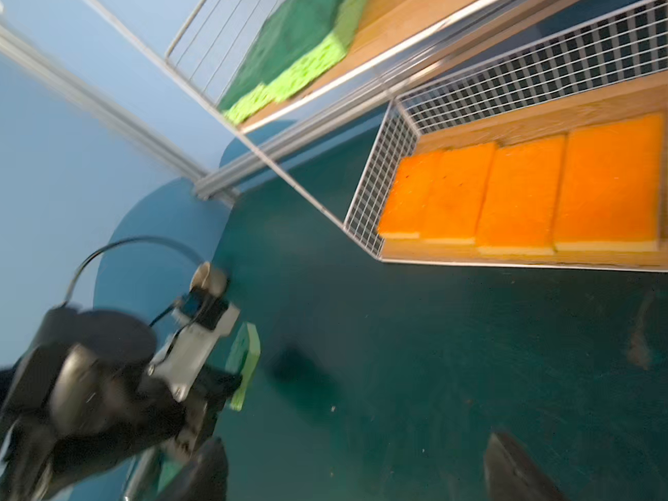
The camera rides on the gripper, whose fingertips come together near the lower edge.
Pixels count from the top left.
(1) Please estimate how far the green sponge lies ahead of the gripper tips along its pointing axis. Answer in a sentence.
Solution: It's 19.7 cm.
(2) What planar nudge makes the fingers point straight at the green sponge? Answer in a sentence.
Solution: It needs 3.0 cm left and 10.7 cm up.
